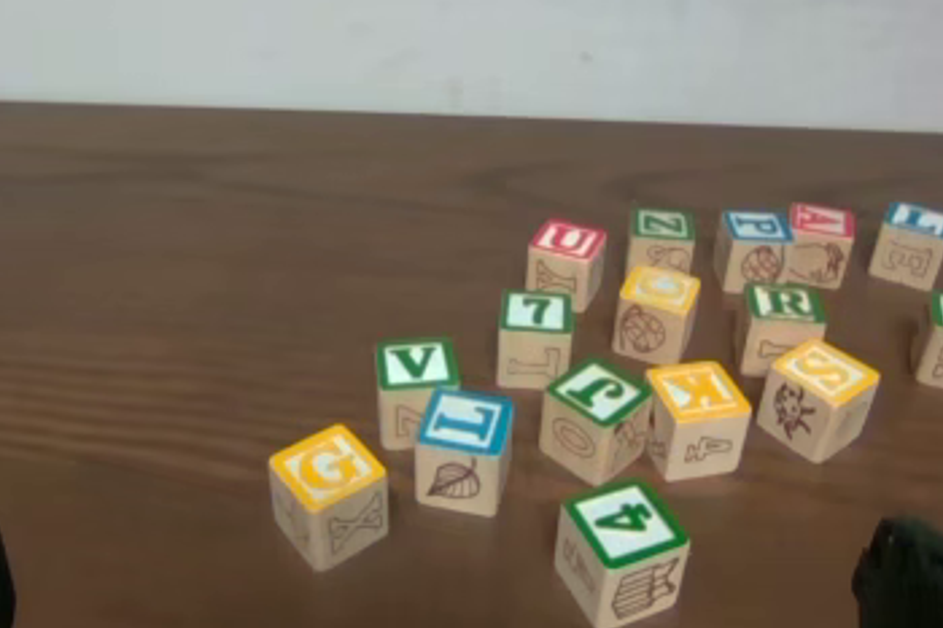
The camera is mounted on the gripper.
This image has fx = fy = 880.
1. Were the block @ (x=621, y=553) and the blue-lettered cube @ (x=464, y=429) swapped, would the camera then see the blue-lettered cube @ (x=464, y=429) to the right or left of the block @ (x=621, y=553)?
right
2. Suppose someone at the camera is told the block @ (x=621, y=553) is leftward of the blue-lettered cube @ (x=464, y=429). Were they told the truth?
no
